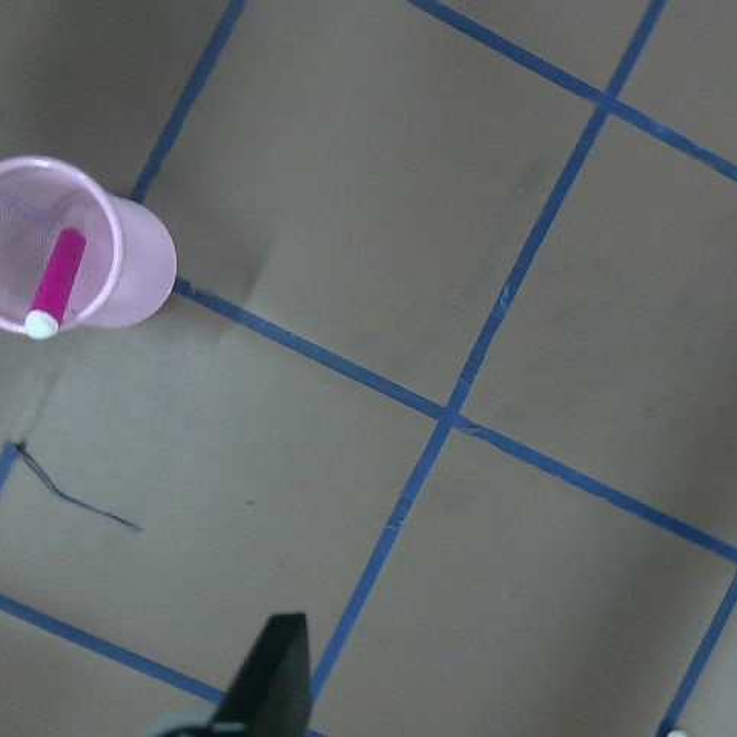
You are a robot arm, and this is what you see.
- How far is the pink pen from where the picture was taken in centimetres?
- Estimated at 36.4 cm.
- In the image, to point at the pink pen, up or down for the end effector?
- Up, in the image.
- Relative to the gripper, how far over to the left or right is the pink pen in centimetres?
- 23.0 cm to the left to line up with the pink pen.
